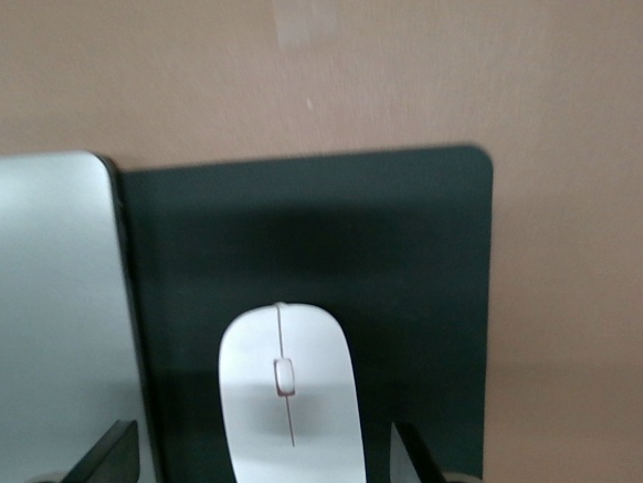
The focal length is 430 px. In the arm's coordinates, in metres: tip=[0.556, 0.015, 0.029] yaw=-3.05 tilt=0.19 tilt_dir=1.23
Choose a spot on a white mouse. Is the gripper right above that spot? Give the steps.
White mouse: at (290, 413)
Spot straight below the gripper: (273, 396)
Offset right in the image ≈ 0.006 m
Offset up in the image ≈ -0.009 m
Image right, in the arm's axes = (cos(yaw), sin(yaw)) = (cos(-3.05), sin(-3.05)) = (-0.996, -0.091)
Image up, in the arm's axes = (-sin(yaw), cos(yaw)) = (0.091, -0.996)
Move = offset right · image right + offset up · image up = 0.006 · (-0.996, -0.091) + (-0.009) · (0.091, -0.996) = (-0.007, 0.008) m
Target = tip + move = (0.556, 0.015) + (-0.007, 0.008) = (0.549, 0.023) m
Distance to move = √((-0.007)² + 0.008²) = 0.011 m
Lined up (within 0.02 m)? 0.011 < 0.02, so yes
